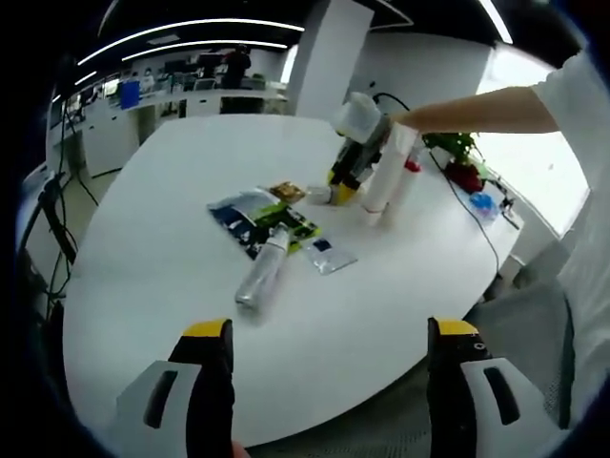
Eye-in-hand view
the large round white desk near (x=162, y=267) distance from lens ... 0.191 m.
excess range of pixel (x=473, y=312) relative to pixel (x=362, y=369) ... 0.090 m.
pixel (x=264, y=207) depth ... 0.323 m.
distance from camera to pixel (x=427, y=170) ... 0.856 m.
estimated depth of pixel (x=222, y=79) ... 2.511 m.
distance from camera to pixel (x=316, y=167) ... 0.502 m.
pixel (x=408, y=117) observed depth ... 0.277 m.
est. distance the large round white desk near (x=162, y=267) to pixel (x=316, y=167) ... 0.421 m.
